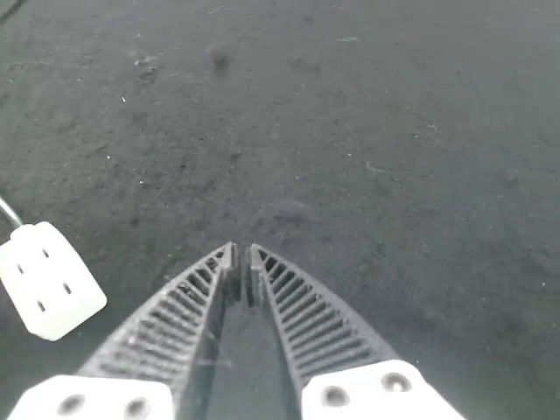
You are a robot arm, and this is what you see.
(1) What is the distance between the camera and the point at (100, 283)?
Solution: 19.5 centimeters.
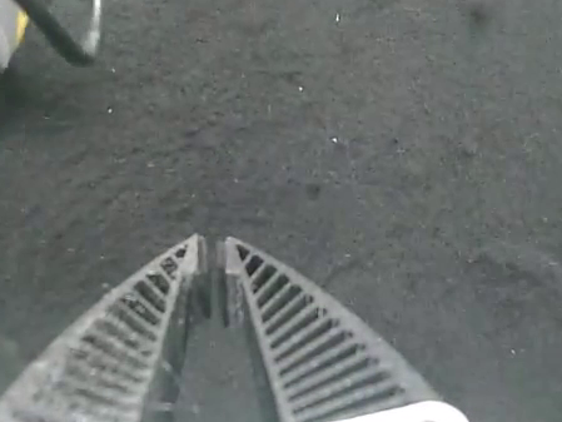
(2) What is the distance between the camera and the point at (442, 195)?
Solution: 22.1 centimeters.
